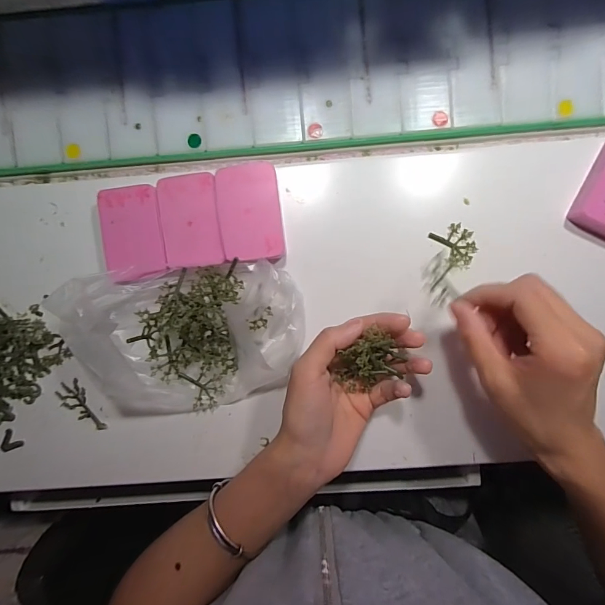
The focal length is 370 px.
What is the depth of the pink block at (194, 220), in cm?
28.4
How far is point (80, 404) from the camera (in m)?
0.302
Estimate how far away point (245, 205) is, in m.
0.272
